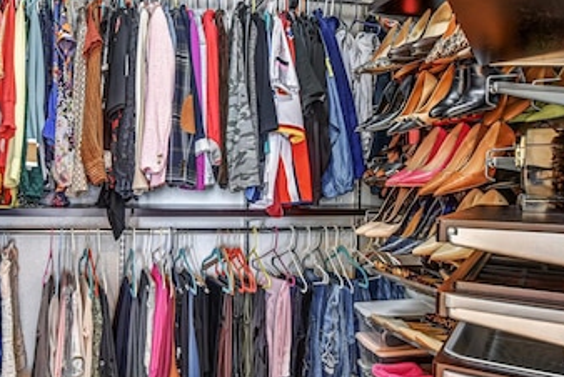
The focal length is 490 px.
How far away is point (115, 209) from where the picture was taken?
2.18 metres

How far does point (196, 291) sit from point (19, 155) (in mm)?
1000

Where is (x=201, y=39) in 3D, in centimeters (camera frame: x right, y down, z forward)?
(-38, -69, 224)

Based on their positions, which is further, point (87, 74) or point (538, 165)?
point (87, 74)

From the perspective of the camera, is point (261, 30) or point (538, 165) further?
point (261, 30)

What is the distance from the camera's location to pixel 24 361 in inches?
83.2

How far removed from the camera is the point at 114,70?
2.05 metres

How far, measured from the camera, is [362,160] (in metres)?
2.58

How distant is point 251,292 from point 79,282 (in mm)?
802

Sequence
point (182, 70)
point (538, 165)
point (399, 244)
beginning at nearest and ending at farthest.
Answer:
point (538, 165)
point (399, 244)
point (182, 70)

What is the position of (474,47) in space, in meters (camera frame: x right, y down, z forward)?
(0.37, -0.28, 1.06)

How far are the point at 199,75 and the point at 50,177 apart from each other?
809mm

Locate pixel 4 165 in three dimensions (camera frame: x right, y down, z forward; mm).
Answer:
(-1164, -93, 1898)

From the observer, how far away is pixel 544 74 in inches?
53.2

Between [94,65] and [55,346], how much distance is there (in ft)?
4.16

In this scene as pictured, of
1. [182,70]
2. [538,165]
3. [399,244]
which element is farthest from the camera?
[182,70]

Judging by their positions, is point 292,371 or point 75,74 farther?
point 292,371

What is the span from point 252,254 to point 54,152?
119 centimetres

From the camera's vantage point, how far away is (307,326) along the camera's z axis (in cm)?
247

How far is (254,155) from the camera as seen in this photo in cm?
224

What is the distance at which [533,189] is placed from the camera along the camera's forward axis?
90 cm

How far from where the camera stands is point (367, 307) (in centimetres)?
215

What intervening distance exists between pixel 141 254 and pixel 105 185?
492 mm
